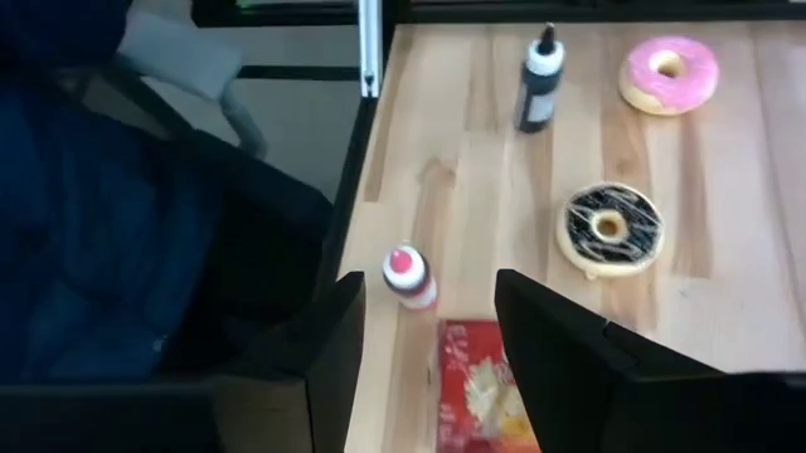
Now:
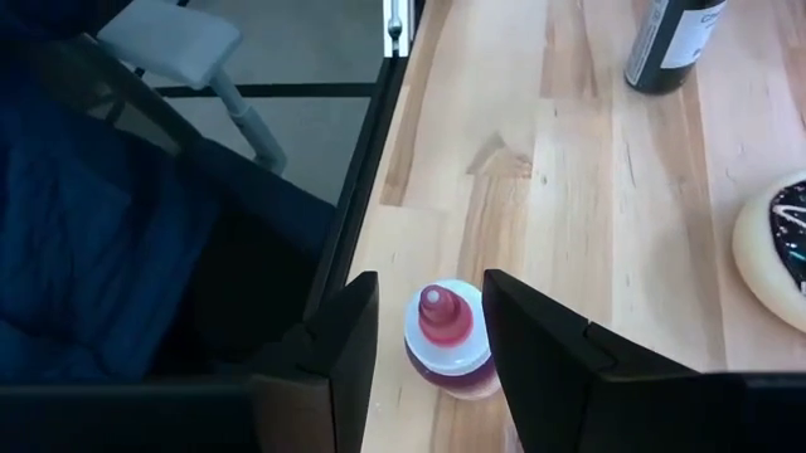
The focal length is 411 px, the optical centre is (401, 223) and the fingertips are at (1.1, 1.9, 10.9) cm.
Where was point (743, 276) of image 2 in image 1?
[557, 242]
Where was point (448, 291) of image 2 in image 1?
[405, 252]
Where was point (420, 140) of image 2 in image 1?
[387, 158]
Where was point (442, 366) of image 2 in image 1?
[402, 283]
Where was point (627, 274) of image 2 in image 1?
[504, 243]
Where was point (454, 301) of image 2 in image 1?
[408, 255]
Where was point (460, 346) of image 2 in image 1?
[410, 275]
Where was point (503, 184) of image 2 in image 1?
[438, 189]
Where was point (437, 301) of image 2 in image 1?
[399, 255]
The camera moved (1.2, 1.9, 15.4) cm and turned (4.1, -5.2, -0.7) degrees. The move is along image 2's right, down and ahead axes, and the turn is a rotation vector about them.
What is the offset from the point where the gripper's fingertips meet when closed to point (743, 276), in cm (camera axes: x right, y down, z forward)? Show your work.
Match in image 1: (557, 242)
Lens distortion: small
Without the rotation = (557, 242) rotated by (-4.1, 5.2, 0.7) degrees = (602, 275)
Shift in x = 602 − 743 = -141 px
Pixels from centre = 602 − 401 = 201 px
Depth = (focal length × move right − pixels from centre × move ahead) / shift = (411 × 1.2 − 201 × 15.4) / (-141) = (493.2 − 3095.4) / (-141) = -2602.2 / (-141) = 18.5 cm
Right of the camera ≈ 15.6 cm
Down from the camera ≈ 2.4 cm
From the fingertips = (right, down, depth) − fingertips = (15.6, 2.4, 18.5) − (1.1, 1.9, 10.9) = (14.5, 0.5, 7.6) cm
Between the fingers? no
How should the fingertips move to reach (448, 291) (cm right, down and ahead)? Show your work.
Match in image 1: (405, 252)
Lens distortion: small
Without the rotation = (405, 252) rotated by (-4.1, 5.2, 0.7) degrees = (442, 282)
Shift in y = 282 − 291 = -9 px, too small to triangulate
Estimated depth ≈ 11.1 cm
Right of the camera = (x − centre x) × depth / focal length = (448 − 401) × 11.1 / 411 = 1.3 cm
Down from the camera = (y − centre y) × depth / focal length = (291 − 223) × 11.1 / 411 = 1.8 cm
From the fingertips = (right, down, depth) − fingertips = (1.3, 1.8, 11.1) − (1.1, 1.9, 10.9) = (0.2, -0.1, 0.2) cm
Between the fingers? yes
